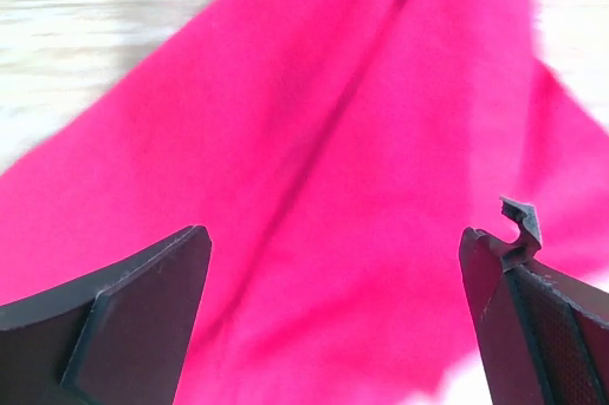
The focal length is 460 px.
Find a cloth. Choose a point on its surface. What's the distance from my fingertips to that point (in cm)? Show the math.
Where the fingertips would meet: pixel (331, 238), depth ≈ 14.9 cm
Cloth: pixel (344, 115), depth ≈ 21.6 cm
Forward = object depth − fingertip depth = 21.6 − 14.9 = 6.7 cm
Right of the fingertips ≈ 0.5 cm
Down from the fingertips ≈ -4.9 cm
Straight-line distance = √(forward² + right² + down²) = √(6.7² + 0.5² + (-4.9)²) = 8.3 cm
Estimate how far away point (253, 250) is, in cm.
21.7
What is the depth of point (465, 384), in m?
0.25
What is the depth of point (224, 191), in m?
0.21
